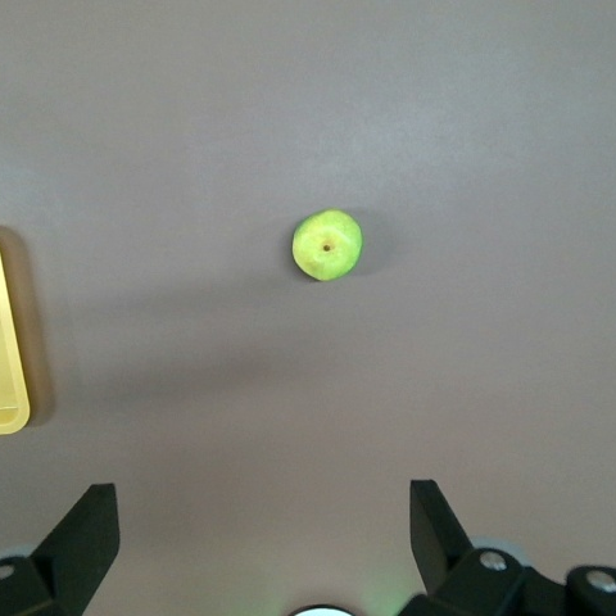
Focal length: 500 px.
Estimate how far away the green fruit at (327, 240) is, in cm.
53.5
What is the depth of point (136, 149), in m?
0.576
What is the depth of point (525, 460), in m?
0.642
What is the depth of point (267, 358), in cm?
62.6
